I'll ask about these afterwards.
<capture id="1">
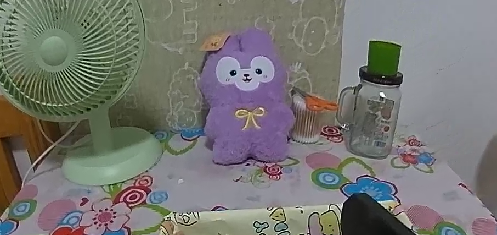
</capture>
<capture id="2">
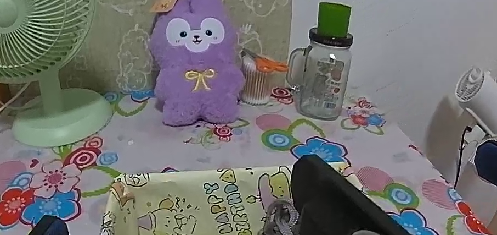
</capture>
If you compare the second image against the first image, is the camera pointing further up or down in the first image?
up

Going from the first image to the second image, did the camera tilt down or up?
down

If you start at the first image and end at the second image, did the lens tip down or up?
down

